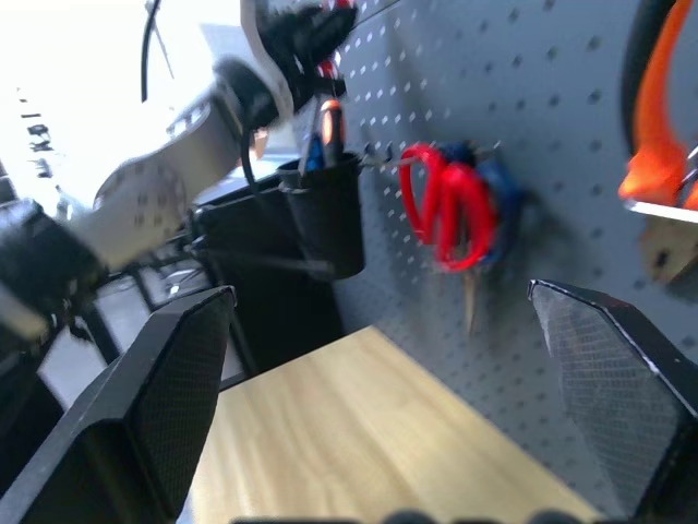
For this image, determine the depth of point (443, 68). Around 31.9 cm.
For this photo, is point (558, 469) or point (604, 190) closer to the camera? point (604, 190)
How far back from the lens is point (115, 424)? 5.9 cm.
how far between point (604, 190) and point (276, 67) Best guess: 20.8 cm.
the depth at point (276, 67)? That's 27.0 cm.
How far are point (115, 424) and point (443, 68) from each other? Just about 32.8 cm.
